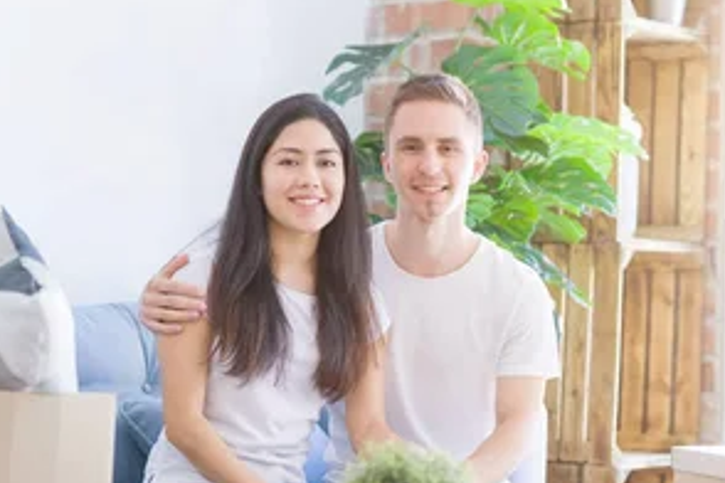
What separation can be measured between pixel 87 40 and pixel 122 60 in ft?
0.33

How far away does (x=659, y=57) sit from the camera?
4401 mm

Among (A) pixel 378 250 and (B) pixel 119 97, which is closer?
(A) pixel 378 250

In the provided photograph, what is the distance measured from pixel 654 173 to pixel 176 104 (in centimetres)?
123

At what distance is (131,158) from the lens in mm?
3777

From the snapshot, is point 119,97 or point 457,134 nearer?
point 457,134

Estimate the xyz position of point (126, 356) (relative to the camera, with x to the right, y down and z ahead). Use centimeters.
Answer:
(-41, 20, 322)

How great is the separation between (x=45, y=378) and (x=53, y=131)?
1389mm

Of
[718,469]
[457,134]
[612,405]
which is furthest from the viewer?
[612,405]

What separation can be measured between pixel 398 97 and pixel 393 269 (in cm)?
27

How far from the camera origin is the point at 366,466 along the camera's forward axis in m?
1.79

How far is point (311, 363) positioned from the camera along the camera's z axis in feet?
8.93

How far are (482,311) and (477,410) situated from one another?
0.51 feet

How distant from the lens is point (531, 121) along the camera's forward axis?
3727mm

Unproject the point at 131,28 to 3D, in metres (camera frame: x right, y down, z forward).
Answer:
(-0.47, -0.44, 3.78)

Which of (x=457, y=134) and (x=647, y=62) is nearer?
(x=457, y=134)

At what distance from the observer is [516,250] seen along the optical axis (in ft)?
12.3

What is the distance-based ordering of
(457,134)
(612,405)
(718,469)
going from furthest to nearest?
(612,405) → (718,469) → (457,134)

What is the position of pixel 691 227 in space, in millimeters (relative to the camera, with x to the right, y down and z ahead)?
(786, -33, 4329)

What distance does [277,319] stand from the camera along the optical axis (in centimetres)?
268

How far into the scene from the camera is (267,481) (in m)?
2.68

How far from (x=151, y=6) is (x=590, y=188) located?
0.99m

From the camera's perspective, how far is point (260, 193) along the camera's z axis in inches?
109
